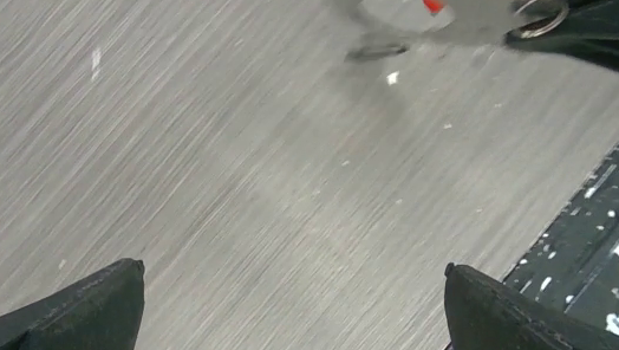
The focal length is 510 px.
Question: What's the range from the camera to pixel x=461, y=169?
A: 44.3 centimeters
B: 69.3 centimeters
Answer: A

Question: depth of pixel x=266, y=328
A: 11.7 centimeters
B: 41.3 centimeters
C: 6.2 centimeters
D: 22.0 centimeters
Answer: B

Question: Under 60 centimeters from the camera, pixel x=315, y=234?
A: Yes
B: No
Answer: A

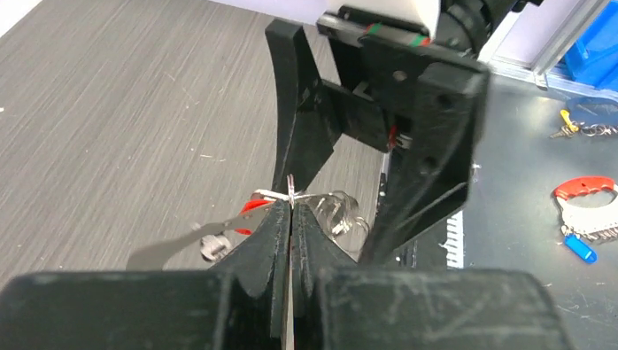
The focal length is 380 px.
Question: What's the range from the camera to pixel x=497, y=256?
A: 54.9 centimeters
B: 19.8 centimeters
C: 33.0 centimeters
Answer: A

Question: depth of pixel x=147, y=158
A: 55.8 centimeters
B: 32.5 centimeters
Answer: A

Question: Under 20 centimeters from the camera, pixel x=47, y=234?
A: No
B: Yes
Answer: A

